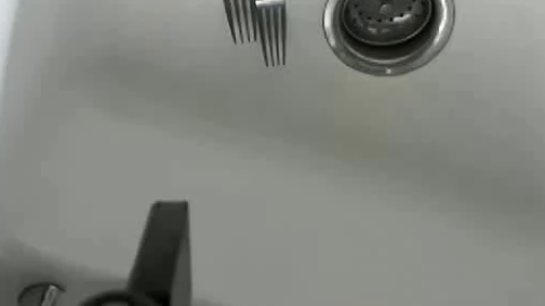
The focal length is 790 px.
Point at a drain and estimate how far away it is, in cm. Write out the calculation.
Pixel: (390, 16)
Edges: (323, 17), (453, 17)
Span in pixels = 453 - 323 = 130 px
Real span ≈ 11.4 cm
Distance from the camera = focal length × real span / span in pixels = 790 × 11.4 / 130 = 69.3 cm
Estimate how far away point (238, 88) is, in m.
0.739
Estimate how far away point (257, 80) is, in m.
0.735
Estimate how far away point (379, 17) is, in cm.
70.3
